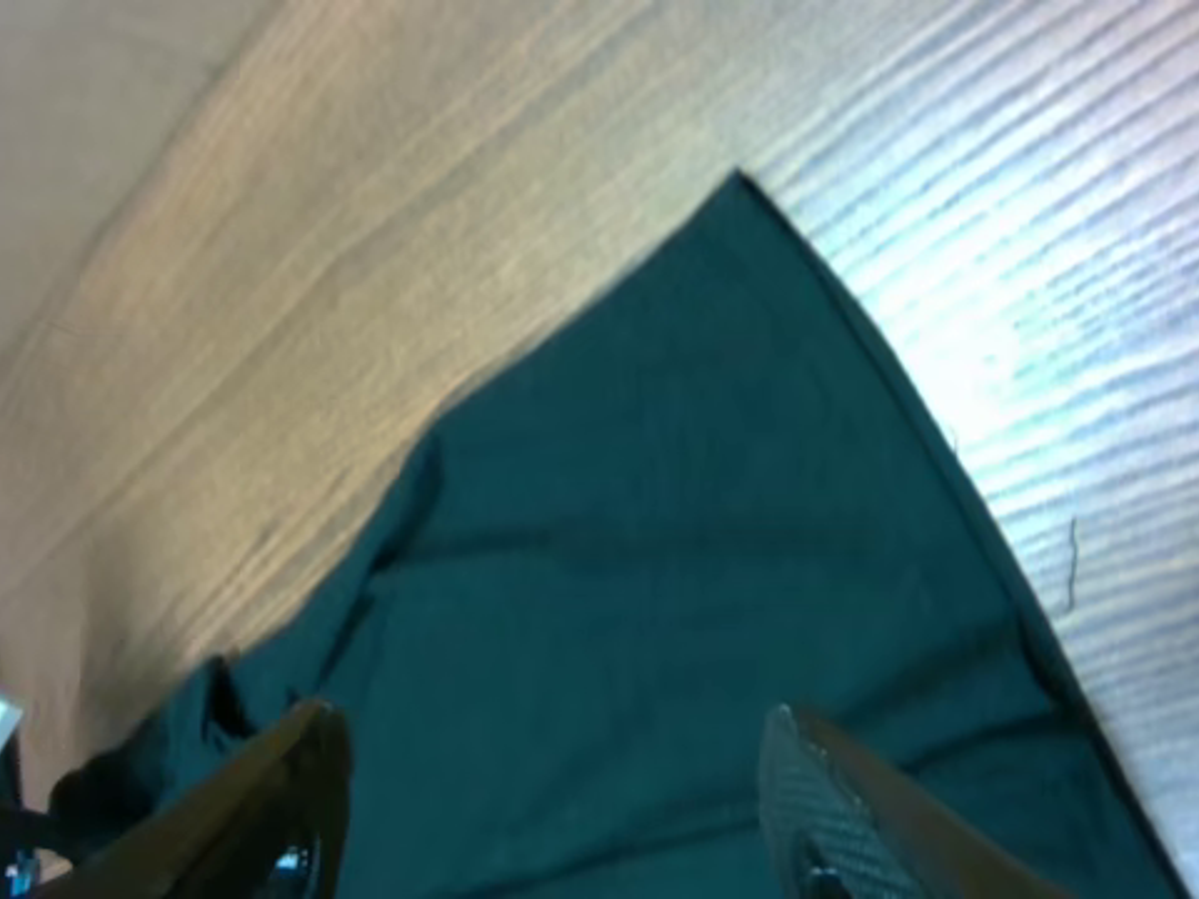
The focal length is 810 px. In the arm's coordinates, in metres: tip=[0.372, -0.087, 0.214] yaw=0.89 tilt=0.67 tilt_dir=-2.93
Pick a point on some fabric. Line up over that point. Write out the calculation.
Fabric: at (678, 545)
Spot straight below the gripper: (885, 530)
Offset right in the picture ≈ -0.079 m
Offset up in the picture ≈ -0.012 m
Picture right, in the arm's axes = (cos(yaw), sin(yaw)) = (cos(0.89), sin(0.89)) = (0.629, 0.777)
Picture up, in the arm's axes = (-sin(yaw), cos(yaw)) = (-0.777, 0.629)
Move = offset right · picture right + offset up · picture up = -0.079 · (0.629, 0.777) + (-0.012) · (-0.777, 0.629) = (-0.040, -0.069) m
Target = tip + move = (0.372, -0.087) + (-0.040, -0.069) = (0.332, -0.156) m
Length of the move = √((-0.040)² + (-0.069)²) = 0.080 m
Already lined up (within 0.02 m)? 0.080 ≥ 0.02, so no
